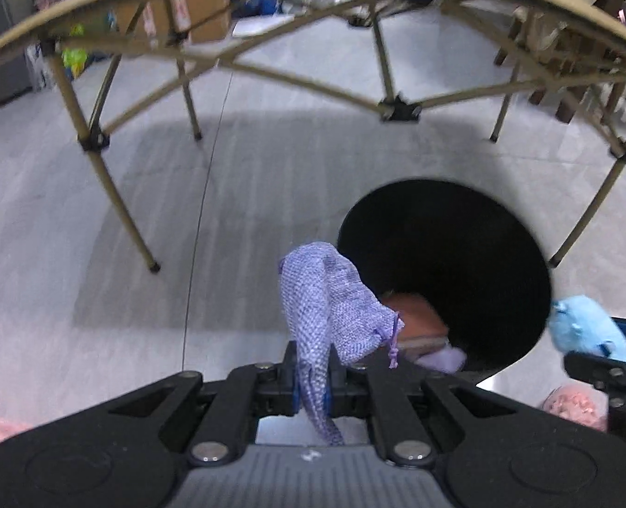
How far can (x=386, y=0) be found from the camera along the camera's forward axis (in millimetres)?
270

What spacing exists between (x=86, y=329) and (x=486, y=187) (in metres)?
0.936

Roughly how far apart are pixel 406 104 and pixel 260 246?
1.289 ft

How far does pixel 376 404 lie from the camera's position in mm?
76

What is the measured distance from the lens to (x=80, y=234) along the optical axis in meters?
0.694

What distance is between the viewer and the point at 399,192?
0.370 meters

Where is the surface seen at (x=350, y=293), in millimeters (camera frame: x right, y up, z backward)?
(22, -24, -208)

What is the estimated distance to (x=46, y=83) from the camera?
51.48 inches

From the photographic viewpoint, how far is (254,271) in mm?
628

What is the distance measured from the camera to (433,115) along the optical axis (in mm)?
941

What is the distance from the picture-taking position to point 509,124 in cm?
94.5

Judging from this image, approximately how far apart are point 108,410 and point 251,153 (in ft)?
2.709

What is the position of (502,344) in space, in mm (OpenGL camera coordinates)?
(216, -101, -341)

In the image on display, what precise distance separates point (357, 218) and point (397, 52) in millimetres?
1259

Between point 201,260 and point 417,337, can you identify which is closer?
point 417,337

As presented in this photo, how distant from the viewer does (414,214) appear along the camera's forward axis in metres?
0.402

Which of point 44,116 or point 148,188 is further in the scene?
point 44,116

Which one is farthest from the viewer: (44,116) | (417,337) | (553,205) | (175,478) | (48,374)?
(44,116)

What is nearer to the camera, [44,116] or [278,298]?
[278,298]

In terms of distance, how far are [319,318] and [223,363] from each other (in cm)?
44.0

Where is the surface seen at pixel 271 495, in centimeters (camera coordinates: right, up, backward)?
(-0.7, -3.9, -4.6)

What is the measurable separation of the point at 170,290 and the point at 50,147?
0.895 metres

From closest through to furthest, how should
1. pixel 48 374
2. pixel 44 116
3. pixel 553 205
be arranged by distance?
pixel 48 374
pixel 553 205
pixel 44 116
